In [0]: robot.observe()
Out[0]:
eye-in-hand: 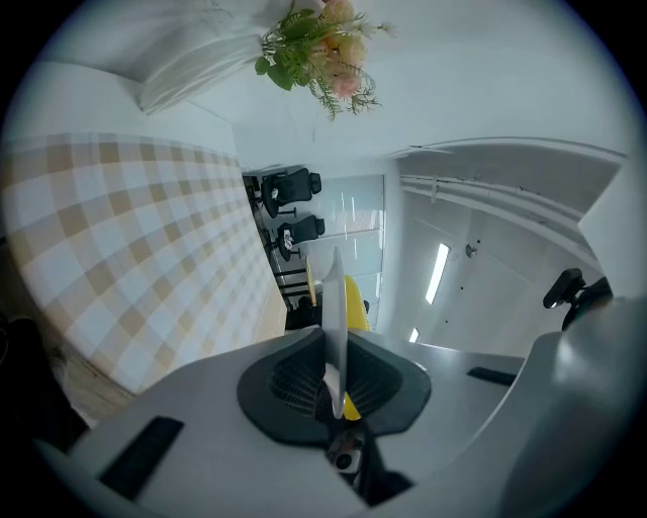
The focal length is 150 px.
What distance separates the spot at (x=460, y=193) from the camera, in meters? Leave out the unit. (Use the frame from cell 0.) 1.47
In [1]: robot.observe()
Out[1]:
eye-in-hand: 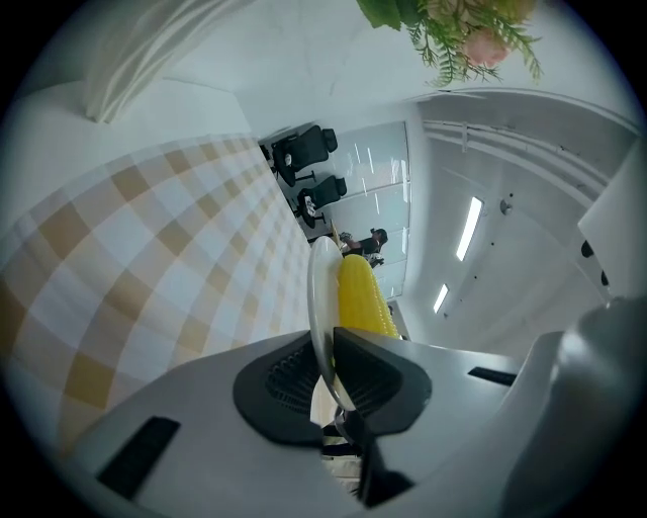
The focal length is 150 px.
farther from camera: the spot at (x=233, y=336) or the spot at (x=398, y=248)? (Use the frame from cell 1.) spot at (x=398, y=248)
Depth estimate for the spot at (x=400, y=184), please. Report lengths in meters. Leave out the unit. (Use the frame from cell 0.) 2.66
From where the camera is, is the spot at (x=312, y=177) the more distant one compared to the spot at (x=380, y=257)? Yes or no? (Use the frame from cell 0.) No.
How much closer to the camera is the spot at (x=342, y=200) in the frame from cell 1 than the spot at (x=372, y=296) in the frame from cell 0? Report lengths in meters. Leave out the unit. 1.13
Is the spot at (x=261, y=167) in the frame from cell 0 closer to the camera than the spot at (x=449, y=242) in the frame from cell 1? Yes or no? Yes.
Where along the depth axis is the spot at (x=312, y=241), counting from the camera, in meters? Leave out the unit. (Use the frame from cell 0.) 2.97
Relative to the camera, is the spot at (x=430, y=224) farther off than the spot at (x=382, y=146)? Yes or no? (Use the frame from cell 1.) Yes.
